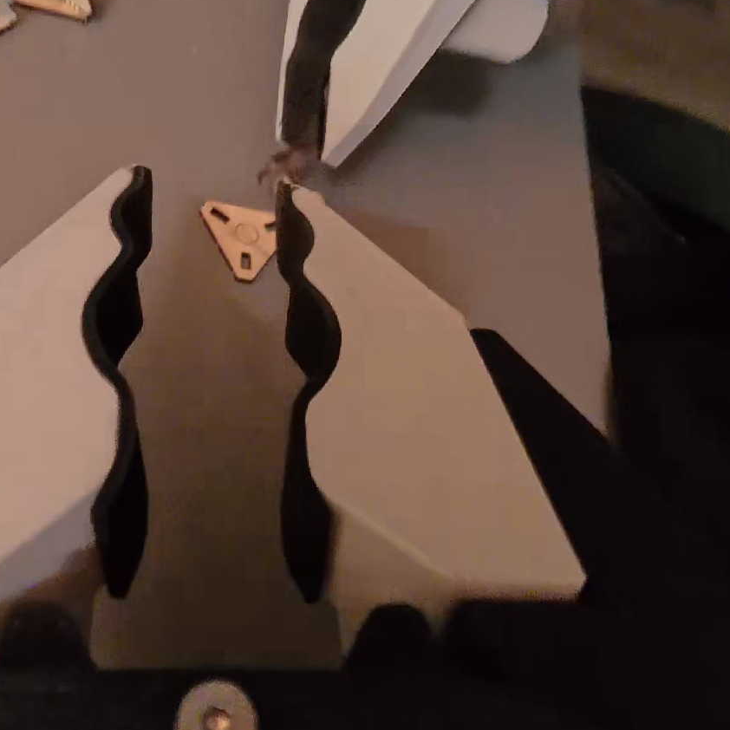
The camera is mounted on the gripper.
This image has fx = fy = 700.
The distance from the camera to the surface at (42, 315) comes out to 0.088 m.
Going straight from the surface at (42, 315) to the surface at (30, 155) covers 0.127 m.
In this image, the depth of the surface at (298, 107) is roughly 0.192 m.
